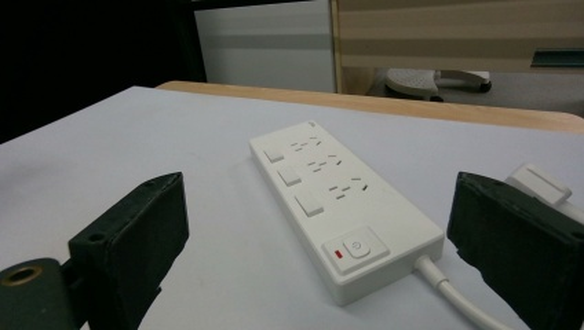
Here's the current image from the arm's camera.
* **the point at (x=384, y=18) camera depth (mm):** 1300
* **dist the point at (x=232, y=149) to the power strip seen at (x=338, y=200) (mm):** 189
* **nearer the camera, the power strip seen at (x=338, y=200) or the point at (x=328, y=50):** power strip seen at (x=338, y=200)
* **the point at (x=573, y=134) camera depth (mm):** 314
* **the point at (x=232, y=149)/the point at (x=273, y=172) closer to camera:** point at (x=273, y=172)
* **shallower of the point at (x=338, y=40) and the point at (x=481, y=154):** point at (x=481, y=154)
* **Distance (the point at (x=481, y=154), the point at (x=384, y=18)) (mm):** 1197
